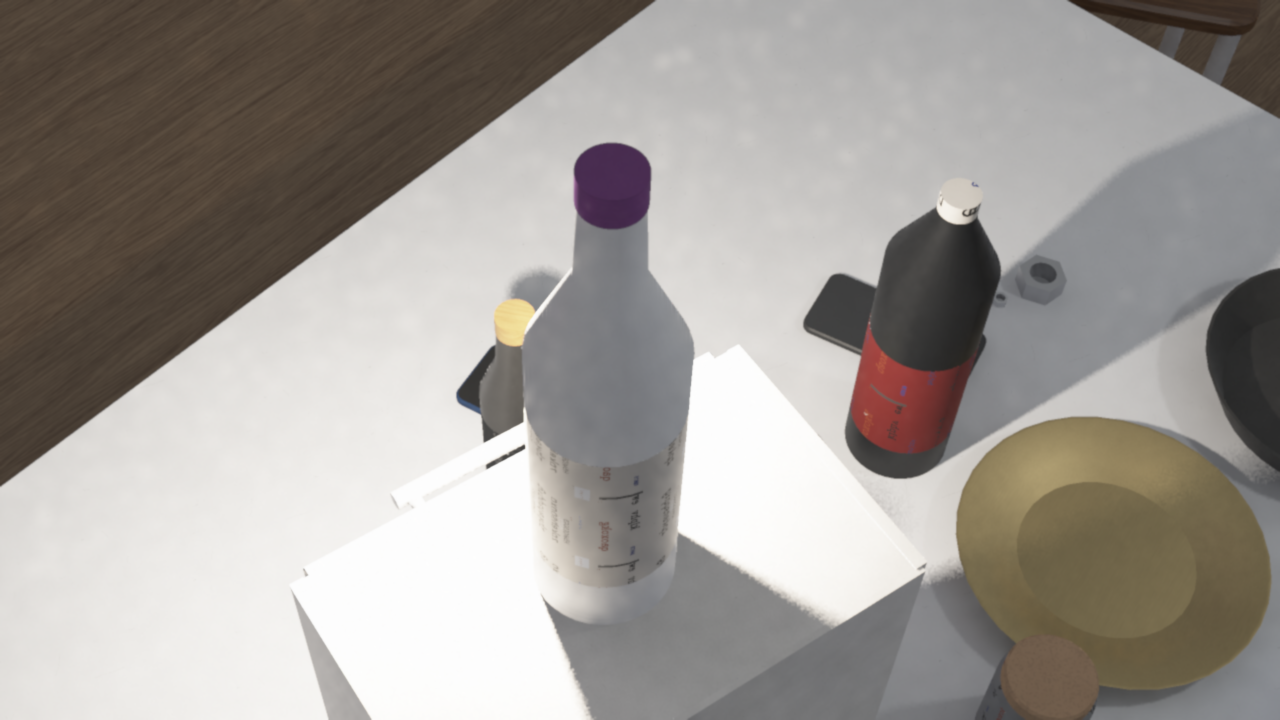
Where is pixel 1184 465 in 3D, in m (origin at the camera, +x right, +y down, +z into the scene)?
(0.460, 0.089, 1.414)

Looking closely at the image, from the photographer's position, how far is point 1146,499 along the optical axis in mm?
1410

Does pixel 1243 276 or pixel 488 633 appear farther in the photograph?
pixel 1243 276

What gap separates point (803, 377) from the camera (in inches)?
58.25

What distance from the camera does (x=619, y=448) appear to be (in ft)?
2.394

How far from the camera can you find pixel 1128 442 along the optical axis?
1427 mm

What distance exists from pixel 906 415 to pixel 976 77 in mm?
512

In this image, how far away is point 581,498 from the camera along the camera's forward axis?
2.511 ft

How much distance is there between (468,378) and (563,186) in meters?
0.246

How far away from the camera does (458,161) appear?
5.317 feet

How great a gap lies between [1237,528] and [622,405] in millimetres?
844

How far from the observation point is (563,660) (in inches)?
33.45

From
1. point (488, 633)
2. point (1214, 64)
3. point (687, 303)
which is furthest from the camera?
point (1214, 64)

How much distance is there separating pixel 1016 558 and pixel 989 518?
39 millimetres

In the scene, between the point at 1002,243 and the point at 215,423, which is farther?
the point at 1002,243

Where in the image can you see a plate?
(1115, 549)

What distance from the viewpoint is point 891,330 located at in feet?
4.195

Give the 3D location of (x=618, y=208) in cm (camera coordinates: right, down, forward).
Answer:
(-0.8, -5.8, 63.7)

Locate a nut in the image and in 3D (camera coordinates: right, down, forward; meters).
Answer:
(1042,271), at (0.372, -0.082, 1.549)
